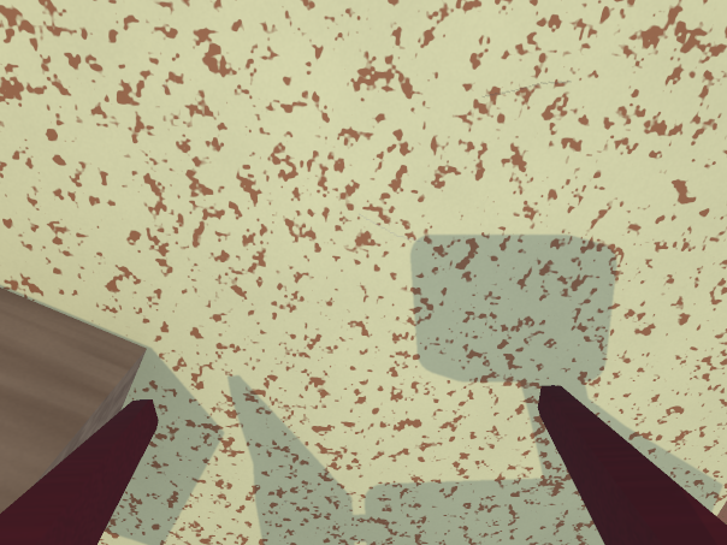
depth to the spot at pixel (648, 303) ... 103 mm
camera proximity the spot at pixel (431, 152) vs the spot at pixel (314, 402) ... The spot at pixel (431, 152)
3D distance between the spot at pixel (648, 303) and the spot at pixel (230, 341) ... 104 mm
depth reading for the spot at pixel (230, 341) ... 105 mm
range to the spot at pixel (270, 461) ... 121 mm
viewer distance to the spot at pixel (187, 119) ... 84 mm
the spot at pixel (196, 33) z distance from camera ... 78 mm
